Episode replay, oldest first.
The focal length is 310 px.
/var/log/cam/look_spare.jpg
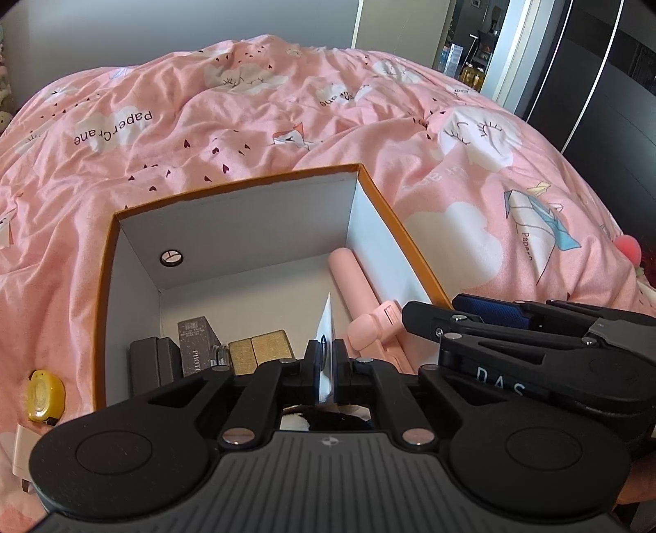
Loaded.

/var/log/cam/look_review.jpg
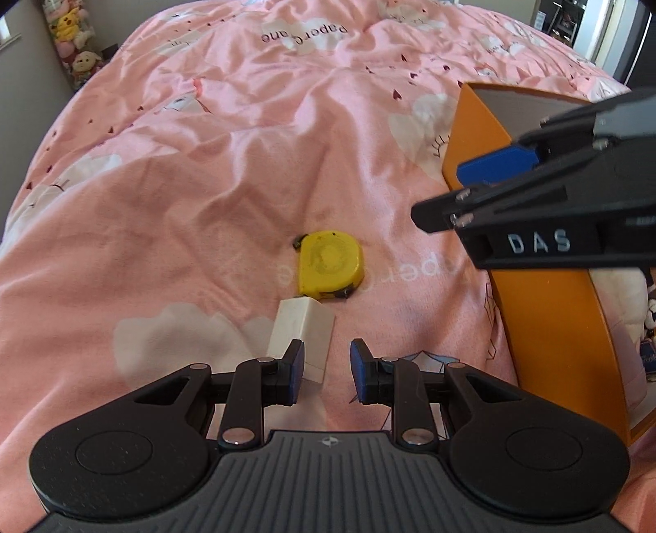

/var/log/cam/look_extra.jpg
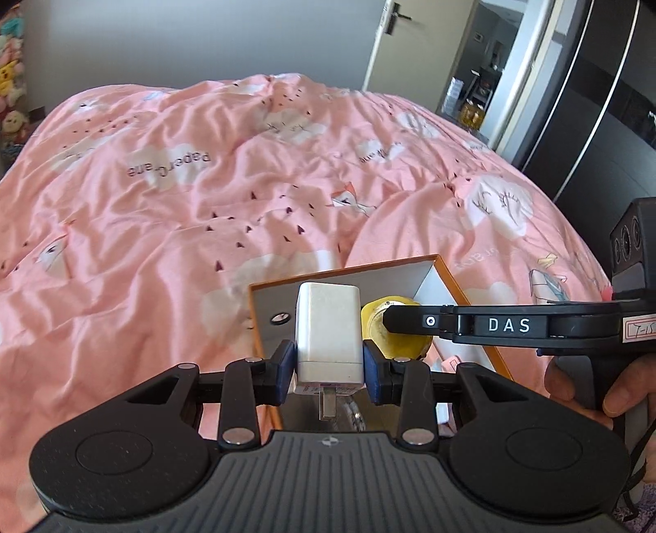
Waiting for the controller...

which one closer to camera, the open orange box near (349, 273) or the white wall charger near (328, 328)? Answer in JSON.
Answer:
{"value": "white wall charger"}
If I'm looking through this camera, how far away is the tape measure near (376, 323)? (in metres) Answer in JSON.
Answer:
{"value_m": 0.20}
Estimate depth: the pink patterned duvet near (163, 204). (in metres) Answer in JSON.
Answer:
{"value_m": 0.46}
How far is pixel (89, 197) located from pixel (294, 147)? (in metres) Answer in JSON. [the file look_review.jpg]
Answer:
{"value_m": 0.18}
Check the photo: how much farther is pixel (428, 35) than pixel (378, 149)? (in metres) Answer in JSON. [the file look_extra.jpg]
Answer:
{"value_m": 0.94}
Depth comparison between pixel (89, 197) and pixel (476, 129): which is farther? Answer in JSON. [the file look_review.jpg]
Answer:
{"value": "pixel (476, 129)"}
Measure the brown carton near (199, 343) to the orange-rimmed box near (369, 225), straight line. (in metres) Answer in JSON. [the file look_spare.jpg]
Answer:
{"value_m": 0.17}
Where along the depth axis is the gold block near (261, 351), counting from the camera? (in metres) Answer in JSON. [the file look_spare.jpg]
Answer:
{"value_m": 0.21}
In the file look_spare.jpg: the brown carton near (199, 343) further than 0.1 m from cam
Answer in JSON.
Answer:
{"value": true}
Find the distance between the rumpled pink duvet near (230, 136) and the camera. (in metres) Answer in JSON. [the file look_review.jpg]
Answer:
{"value_m": 0.27}
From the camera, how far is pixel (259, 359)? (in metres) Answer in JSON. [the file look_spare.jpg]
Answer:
{"value_m": 0.21}
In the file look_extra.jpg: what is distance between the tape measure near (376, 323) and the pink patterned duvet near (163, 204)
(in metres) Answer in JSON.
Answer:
{"value_m": 0.43}
